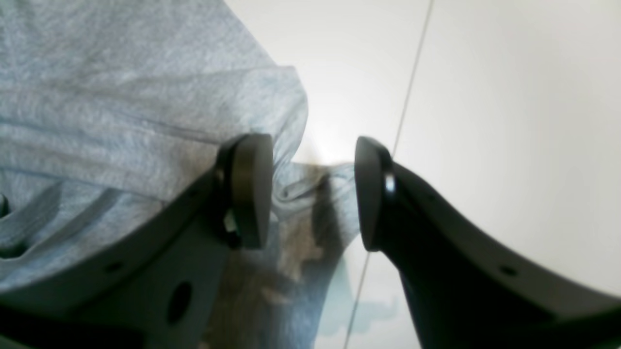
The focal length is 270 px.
Prompt: I want to know how far pixel column 105, row 214 is from pixel column 357, row 325. Use millimeters. Just the number.
Response: 184

Prompt: Can you tell how far pixel column 533, row 191 is from the camera? Use millimeters. Just the number.
Response: 209

Prompt: pixel column 105, row 214 further from lens than pixel column 590, row 63
Write 1 for yes and 0 for no.
Response: 0

Prompt: Range to pixel column 364, row 316? Use millimeters. Just the number.
Response: 189

Prompt: the depth at pixel column 95, row 219? Use millimeters. Just the number.
Response: 166

Prompt: What is the direct line distance between pixel column 533, row 191 and pixel column 95, row 219? Use millimeters. Just the number.
Response: 316

Prompt: How much distance separates the camera from pixel column 311, row 289? Use millimeters. Just the number.
Response: 179

